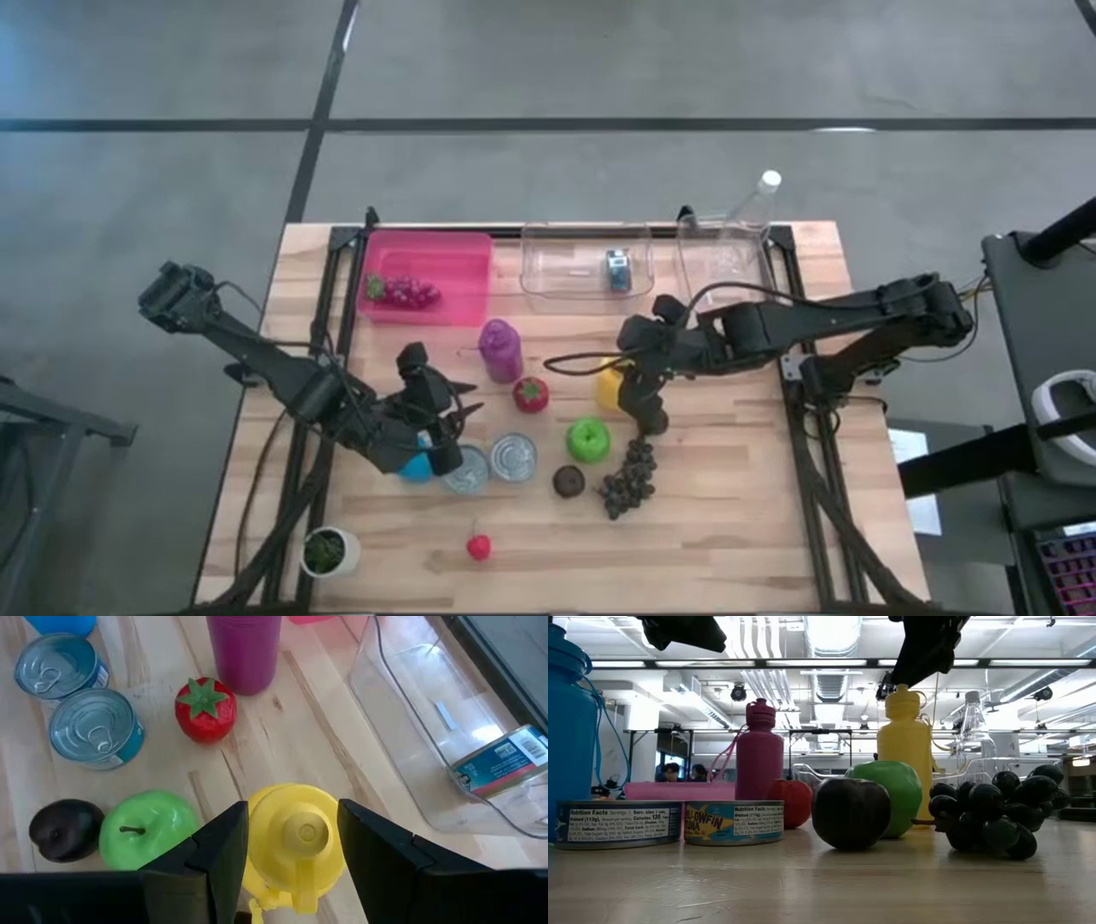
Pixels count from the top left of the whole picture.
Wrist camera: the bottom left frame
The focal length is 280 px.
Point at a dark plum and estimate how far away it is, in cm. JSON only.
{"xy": [63, 829], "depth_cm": 23.8}
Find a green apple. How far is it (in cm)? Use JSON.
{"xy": [140, 841], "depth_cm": 21.8}
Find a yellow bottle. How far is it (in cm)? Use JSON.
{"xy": [294, 836], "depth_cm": 11.0}
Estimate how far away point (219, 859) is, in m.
0.065
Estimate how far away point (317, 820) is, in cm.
11.3
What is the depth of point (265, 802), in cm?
12.0
